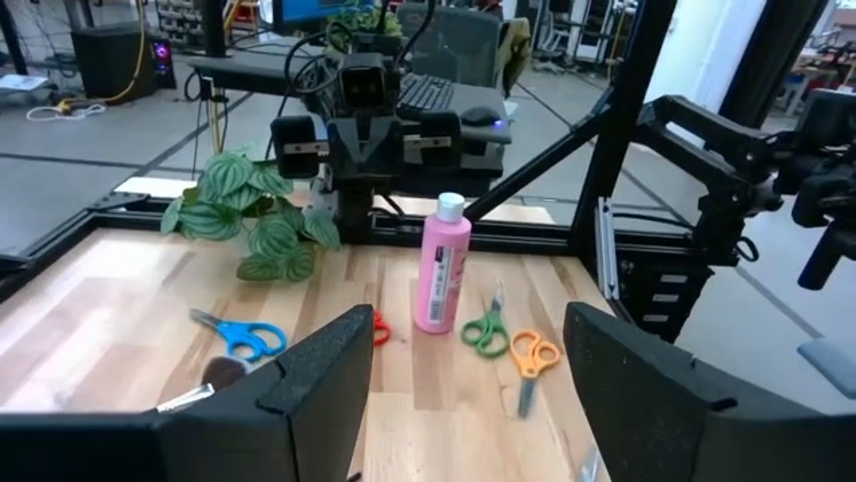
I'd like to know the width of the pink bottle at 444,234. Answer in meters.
0.046 meters
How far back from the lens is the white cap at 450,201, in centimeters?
44.4 centimeters
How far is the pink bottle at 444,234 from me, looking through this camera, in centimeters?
44.5 centimeters
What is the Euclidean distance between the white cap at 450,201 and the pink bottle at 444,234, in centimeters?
3.5 centimeters
